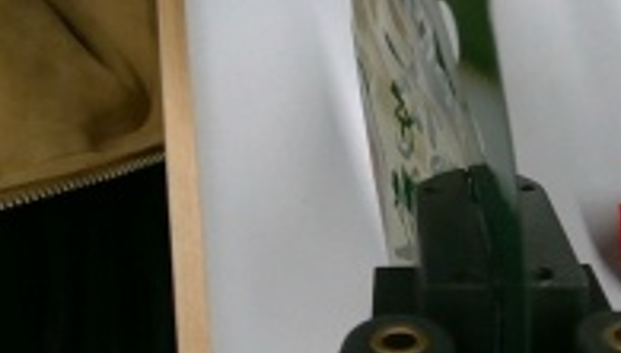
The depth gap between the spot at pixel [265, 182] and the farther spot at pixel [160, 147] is 61 millimeters.
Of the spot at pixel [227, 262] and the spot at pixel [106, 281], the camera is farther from the spot at pixel [106, 281].
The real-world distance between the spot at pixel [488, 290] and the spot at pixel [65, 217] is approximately 257 millimeters.
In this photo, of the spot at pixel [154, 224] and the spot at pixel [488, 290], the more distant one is the spot at pixel [154, 224].
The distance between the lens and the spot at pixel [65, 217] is 304 millimeters.
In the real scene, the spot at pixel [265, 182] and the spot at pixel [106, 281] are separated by 89 millimeters, point to point.
